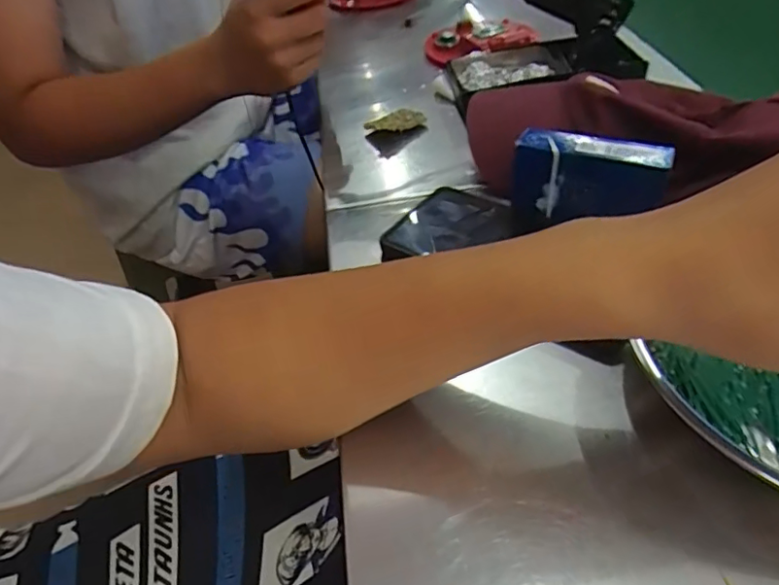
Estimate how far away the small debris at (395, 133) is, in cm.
48.5
